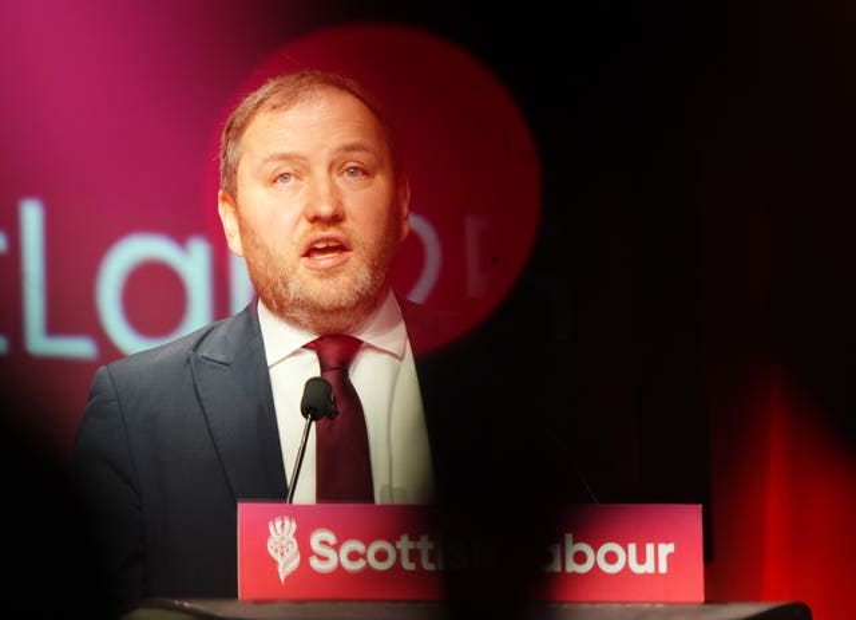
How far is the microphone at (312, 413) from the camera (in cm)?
610.5
